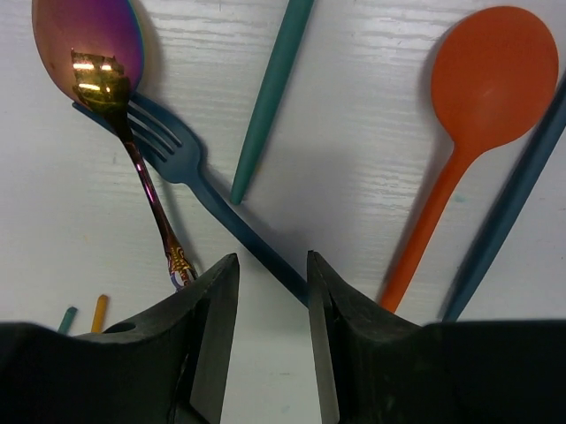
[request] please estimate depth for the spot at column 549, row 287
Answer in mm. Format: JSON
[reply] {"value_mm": 160}
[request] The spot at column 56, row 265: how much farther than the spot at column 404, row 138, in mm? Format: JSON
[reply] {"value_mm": 36}
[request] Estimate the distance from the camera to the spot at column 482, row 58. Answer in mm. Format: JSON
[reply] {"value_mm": 117}
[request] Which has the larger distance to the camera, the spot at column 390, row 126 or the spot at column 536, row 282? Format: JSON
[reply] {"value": "spot at column 536, row 282"}
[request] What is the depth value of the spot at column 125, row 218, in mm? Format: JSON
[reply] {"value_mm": 159}
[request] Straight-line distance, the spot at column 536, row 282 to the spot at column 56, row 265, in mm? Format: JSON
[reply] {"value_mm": 231}
